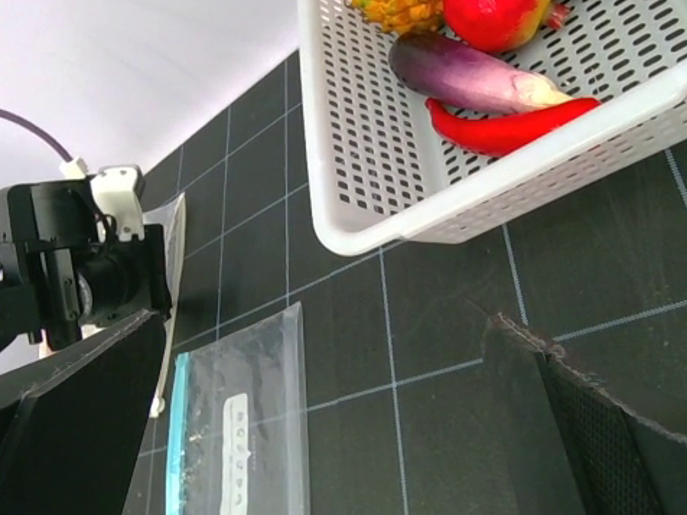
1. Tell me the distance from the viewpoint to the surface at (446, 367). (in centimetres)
37.7
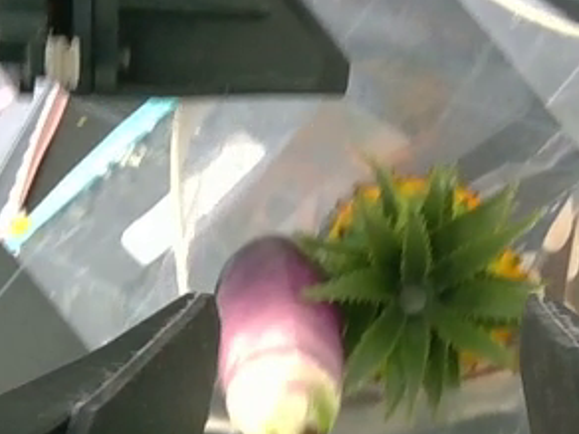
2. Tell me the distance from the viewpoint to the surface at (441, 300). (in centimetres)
26.1
